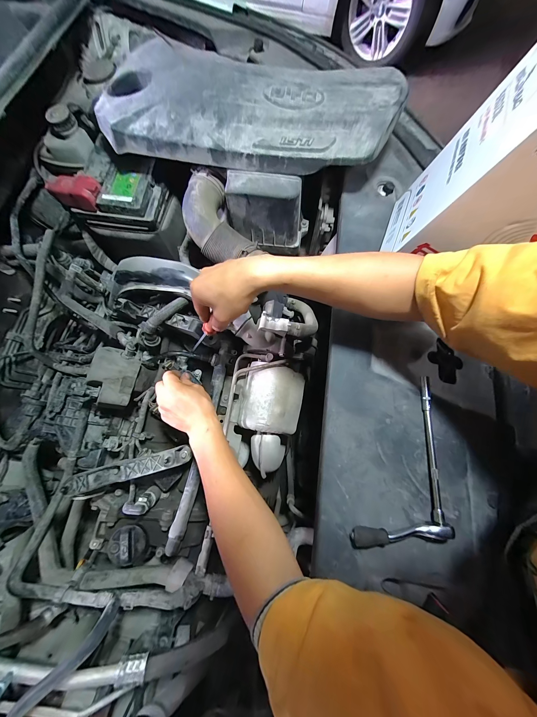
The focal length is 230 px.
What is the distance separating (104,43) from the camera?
0.56 meters

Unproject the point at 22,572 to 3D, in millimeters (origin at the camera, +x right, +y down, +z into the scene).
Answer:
(-365, 317, 342)

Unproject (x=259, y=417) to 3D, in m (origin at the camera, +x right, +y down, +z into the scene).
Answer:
(-0.017, 0.115, 0.453)

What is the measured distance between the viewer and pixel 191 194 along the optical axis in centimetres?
43.8

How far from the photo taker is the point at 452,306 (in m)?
0.24

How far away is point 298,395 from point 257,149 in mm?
468

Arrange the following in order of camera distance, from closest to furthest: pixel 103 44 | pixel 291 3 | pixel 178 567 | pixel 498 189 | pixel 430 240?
pixel 498 189 → pixel 430 240 → pixel 178 567 → pixel 103 44 → pixel 291 3

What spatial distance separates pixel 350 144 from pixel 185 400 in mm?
505

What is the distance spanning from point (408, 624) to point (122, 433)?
1.756ft

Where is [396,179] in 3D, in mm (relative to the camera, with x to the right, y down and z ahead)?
(287, -403, 518)

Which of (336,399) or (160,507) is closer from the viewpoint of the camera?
(336,399)

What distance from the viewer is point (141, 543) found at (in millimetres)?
358

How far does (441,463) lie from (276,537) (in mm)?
256

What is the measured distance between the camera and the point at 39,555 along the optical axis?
1.211 feet

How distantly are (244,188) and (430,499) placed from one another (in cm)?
58.0

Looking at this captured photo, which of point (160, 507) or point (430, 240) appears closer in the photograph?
point (430, 240)

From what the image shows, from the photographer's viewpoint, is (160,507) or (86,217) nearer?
(160,507)

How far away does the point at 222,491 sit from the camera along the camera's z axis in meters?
0.28

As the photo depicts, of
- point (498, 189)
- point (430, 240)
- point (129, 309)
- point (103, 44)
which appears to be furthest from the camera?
point (103, 44)

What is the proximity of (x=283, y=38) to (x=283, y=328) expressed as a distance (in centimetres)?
69.7

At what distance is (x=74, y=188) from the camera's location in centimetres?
43.4

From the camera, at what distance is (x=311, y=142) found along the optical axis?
39.2cm

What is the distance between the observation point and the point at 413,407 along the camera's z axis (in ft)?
1.14
